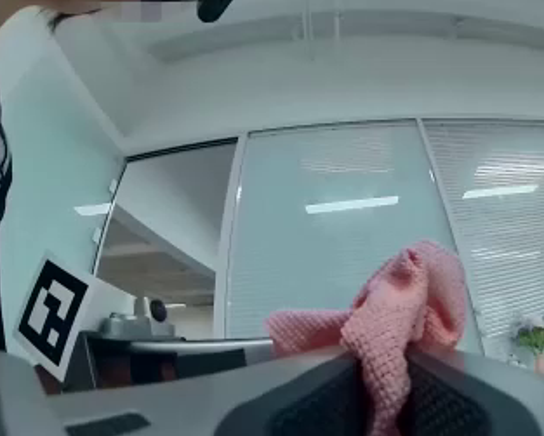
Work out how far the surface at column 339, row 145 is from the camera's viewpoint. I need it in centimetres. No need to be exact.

Approx. 151 centimetres.

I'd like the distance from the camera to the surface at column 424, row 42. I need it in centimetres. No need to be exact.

Approx. 188 centimetres.

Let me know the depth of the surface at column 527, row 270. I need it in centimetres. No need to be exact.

Approx. 82 centimetres.

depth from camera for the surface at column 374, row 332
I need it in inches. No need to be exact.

Approx. 3 inches.

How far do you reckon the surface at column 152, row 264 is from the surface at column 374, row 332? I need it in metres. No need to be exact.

Approx. 3.15 metres.

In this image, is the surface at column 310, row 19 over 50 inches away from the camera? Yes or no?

Yes.

